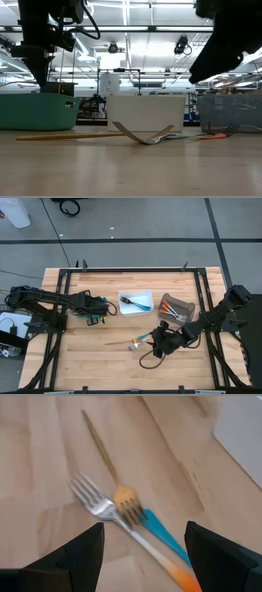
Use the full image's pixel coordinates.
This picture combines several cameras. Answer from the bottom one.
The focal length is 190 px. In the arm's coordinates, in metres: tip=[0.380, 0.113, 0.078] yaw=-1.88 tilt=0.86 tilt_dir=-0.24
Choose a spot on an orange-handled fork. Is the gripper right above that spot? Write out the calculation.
Orange-handled fork: at (119, 521)
Where the gripper would land: (146, 559)
Offset right in the image ≈ -0.028 m
Offset up in the image ≈ 0.039 m
Image right, in the arm's axes = (cos(yaw), sin(yaw)) = (cos(-1.88), sin(-1.88)) = (-0.304, -0.953)
Image up, in the arm's axes = (-sin(yaw), cos(yaw)) = (0.953, -0.304)
Move = offset right × image right + offset up × image up = -0.028 × (-0.304, -0.953) + 0.039 × (0.953, -0.304) = (0.046, 0.015) m
Goal = tip + move = (0.380, 0.113) + (0.046, 0.015) = (0.426, 0.128) m
Distance to move = √(0.046² + 0.015²) = 0.048 m
Lined up (within 0.02 m)? 0.048 ≥ 0.02, so no
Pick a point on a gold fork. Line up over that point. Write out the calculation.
Gold fork: at (119, 495)
Where the gripper would land: (146, 559)
Offset right in the image ≈ -0.029 m
Offset up in the image ≈ 0.072 m
Image right, in the arm's axes = (cos(yaw), sin(yaw)) = (cos(-1.88), sin(-1.88)) = (-0.304, -0.953)
Image up, in the arm's axes = (-sin(yaw), cos(yaw)) = (0.953, -0.304)
Move = offset right × image right + offset up × image up = -0.029 × (-0.304, -0.953) + 0.072 × (0.953, -0.304) = (0.077, 0.006) m
Goal = tip + move = (0.380, 0.113) + (0.077, 0.006) = (0.457, 0.119) m
Distance to move = √(0.077² + 0.006²) = 0.077 m
Lined up before the move (within 0.02 m)? 0.077 ≥ 0.02, so no
